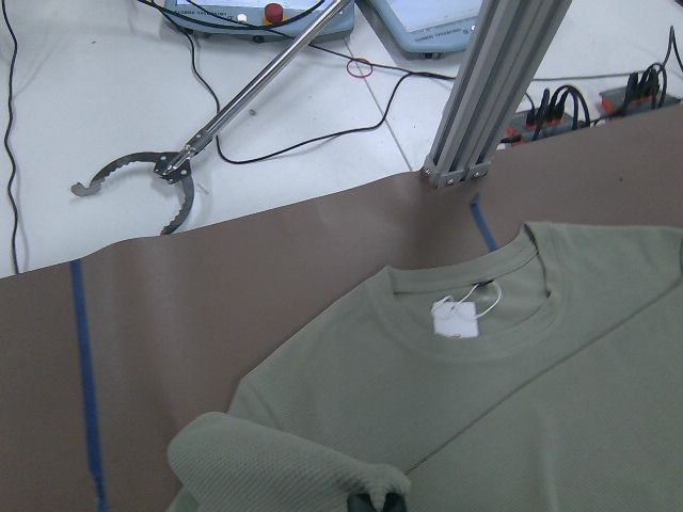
<question>Distance of the spot at (x=521, y=242) from the lens?</question>
<answer>52.0 centimeters</answer>
<question>If I'm looking through this camera, how far away is the spot at (x=573, y=358)?</question>
<answer>46.2 centimeters</answer>
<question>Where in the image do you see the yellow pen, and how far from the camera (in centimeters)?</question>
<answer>I can't answer that: there isn't a yellow pen in the photo.</answer>
